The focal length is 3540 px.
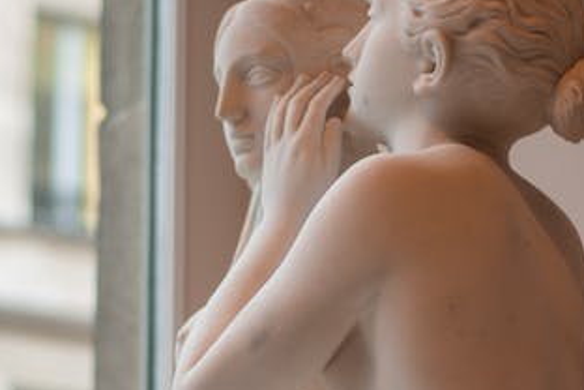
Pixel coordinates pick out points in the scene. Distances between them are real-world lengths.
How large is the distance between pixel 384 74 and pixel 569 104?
21 centimetres

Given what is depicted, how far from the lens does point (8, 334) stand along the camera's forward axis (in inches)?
295

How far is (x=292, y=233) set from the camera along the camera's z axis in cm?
323

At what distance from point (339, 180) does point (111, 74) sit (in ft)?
5.43

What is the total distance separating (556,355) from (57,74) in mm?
4694

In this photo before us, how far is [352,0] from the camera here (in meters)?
3.47

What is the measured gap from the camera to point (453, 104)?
3106 millimetres

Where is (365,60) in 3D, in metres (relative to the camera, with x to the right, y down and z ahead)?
(0.07, -0.12, 3.19)

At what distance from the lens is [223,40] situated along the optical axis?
11.4 ft

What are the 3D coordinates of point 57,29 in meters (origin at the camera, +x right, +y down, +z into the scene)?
(-0.51, -0.36, 7.61)

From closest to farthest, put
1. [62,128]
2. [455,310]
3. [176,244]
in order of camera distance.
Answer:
[455,310] → [176,244] → [62,128]

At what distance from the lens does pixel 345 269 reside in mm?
2994

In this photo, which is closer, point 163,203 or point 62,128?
point 163,203

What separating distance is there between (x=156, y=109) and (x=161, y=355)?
0.36m

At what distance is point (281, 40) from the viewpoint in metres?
3.40

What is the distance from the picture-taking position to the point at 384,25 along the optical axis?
10.4ft

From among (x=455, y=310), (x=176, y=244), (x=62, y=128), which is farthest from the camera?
(x=62, y=128)

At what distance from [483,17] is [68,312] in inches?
181

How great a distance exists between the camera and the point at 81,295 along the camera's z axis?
7.72 meters

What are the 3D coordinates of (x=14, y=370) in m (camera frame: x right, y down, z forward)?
(-0.58, 0.36, 7.33)

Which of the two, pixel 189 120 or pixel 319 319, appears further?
pixel 189 120

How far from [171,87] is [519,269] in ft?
4.73

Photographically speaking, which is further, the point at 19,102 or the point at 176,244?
the point at 19,102
